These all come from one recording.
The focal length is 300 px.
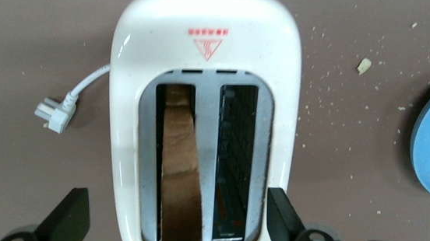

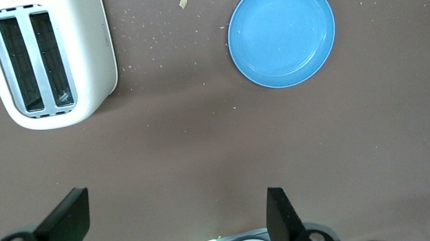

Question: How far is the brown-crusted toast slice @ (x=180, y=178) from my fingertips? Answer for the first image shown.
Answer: The separation between the fingertips and the brown-crusted toast slice @ (x=180, y=178) measures 21 millimetres.

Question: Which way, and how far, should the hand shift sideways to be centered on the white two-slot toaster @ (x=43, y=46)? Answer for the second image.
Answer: The sideways correction needed to align the end effector with the white two-slot toaster @ (x=43, y=46) is 204 millimetres to the left.

